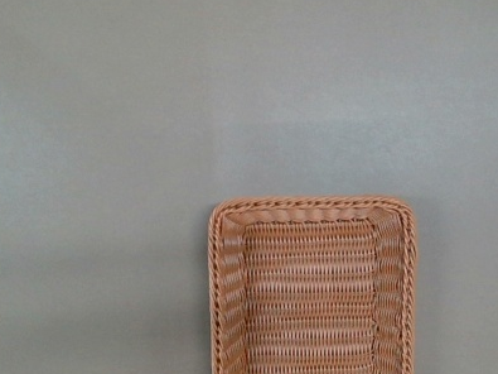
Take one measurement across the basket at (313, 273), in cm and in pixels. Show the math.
True span ≈ 24.1 cm
Edge pixels: (212, 335), (412, 333)
Apparent span = √((412 - 212)² + (335 - 333)²) = 200 px
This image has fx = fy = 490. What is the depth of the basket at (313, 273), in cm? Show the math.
Distance = focal length · true span / apparent span = 490 · 24.1 / 200 = 59.0 cm
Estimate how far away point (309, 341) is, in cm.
64.1
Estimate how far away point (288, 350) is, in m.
0.642
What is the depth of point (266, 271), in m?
0.629
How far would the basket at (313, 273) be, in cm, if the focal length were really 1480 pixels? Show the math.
Distance = focal length · true span / apparent span = 1480 · 24.1 / 200 = 178.3 cm
